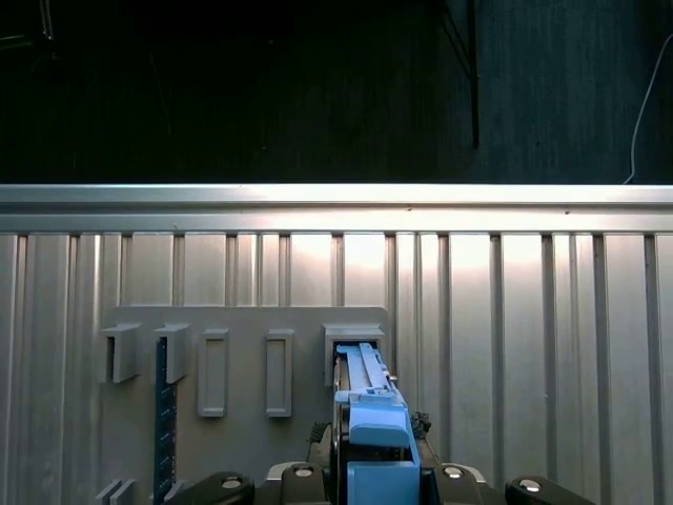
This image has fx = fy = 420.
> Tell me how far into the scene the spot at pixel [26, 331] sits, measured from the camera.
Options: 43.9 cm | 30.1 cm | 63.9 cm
30.1 cm
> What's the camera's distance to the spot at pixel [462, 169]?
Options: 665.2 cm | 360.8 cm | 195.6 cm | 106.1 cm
106.1 cm
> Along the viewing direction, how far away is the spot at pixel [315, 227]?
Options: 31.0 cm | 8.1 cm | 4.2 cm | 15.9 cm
31.0 cm
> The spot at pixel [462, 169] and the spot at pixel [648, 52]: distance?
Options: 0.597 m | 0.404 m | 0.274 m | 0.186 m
0.597 m
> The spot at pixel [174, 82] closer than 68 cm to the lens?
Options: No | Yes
No
